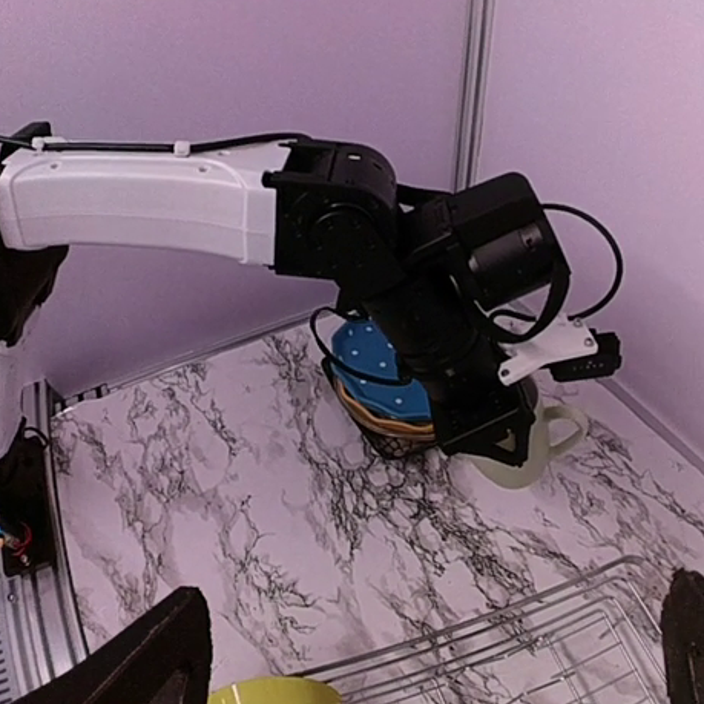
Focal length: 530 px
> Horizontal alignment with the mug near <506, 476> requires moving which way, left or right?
right
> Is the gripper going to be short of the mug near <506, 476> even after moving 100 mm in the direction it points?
yes
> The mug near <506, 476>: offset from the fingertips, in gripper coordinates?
right by 66 mm, down by 206 mm, forward by 290 mm
